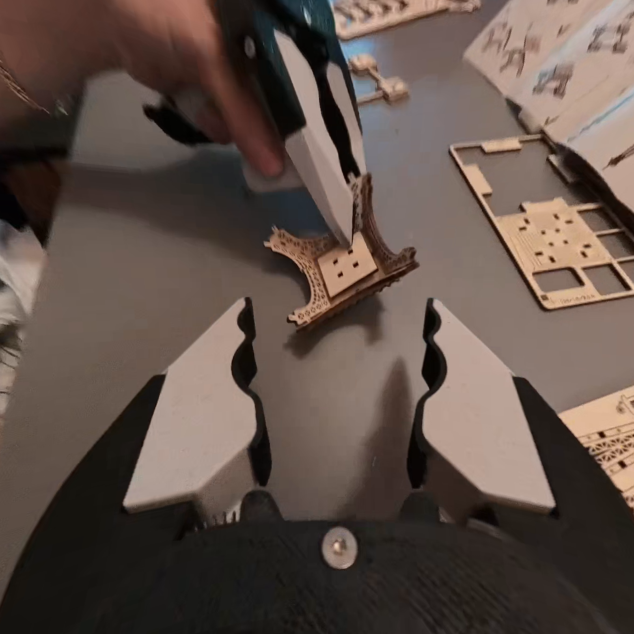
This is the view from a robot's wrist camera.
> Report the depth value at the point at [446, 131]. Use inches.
Estimated at 11.1 in.
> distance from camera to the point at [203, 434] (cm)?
I'd estimate 7.3 cm.
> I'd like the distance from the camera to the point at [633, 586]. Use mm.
Estimated at 44 mm.
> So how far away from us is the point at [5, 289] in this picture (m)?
0.226 m, roughly.
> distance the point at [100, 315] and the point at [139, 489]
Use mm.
I get 171 mm.
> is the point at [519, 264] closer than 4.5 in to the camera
No
